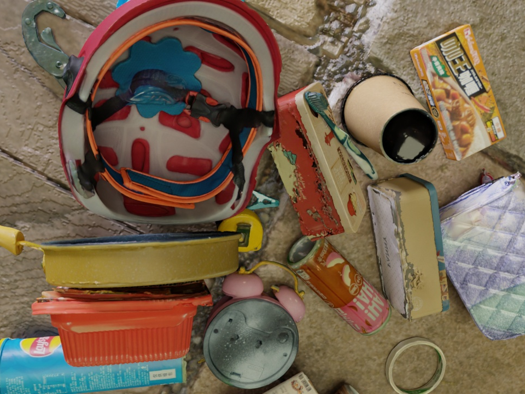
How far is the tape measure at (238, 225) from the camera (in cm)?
61.0
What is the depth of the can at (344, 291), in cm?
63.2
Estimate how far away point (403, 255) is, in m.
0.595
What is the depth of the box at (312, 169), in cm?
58.0
